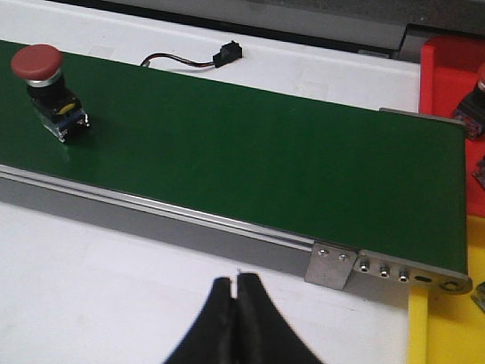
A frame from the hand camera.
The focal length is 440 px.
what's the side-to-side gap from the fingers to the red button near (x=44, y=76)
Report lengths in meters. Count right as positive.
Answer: -0.148
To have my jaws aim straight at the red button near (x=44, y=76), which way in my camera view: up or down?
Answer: up
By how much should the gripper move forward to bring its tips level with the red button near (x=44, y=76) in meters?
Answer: 0.247
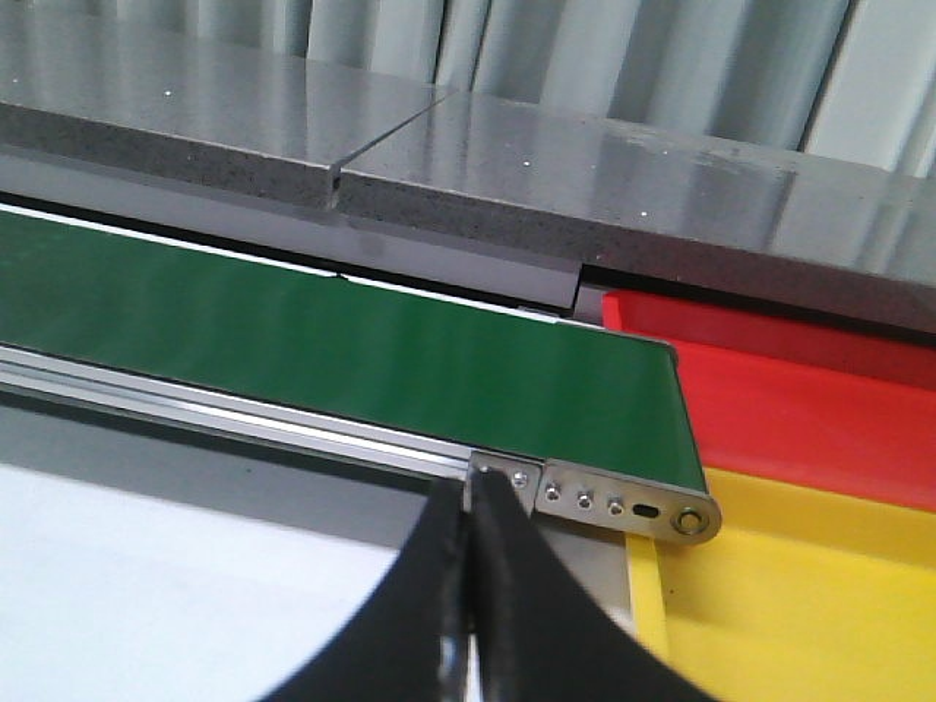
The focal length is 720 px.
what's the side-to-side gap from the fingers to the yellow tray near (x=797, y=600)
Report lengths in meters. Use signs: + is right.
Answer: +0.164
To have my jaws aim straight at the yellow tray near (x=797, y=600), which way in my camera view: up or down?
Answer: down
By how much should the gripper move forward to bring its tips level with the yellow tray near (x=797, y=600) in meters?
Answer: 0.199
